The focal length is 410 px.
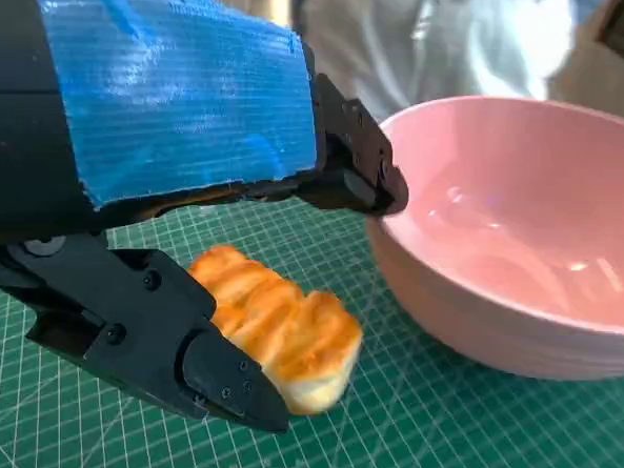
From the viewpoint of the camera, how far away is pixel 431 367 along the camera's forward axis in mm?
229

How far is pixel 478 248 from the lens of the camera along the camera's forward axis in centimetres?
26.4

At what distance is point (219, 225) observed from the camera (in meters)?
0.32

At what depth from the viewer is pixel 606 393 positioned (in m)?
0.22

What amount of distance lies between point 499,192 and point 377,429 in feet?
0.56

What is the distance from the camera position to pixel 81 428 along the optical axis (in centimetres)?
20.2

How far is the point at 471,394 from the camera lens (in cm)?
21.7

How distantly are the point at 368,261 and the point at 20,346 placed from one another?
0.721ft

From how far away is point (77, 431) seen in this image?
201 mm

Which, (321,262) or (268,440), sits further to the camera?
(321,262)

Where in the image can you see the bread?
(278, 330)

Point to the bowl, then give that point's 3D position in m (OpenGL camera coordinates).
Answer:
[529,246], at (0.140, -0.008, -0.262)

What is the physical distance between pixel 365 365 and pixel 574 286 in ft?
0.42

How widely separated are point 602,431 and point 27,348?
311 mm

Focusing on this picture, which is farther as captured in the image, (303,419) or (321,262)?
(321,262)

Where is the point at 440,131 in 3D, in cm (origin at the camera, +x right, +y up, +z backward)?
(8.0, 6.3, -25.5)

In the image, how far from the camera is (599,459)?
19.2cm

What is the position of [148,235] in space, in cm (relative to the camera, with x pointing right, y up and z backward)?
(-12.2, -0.1, -30.9)
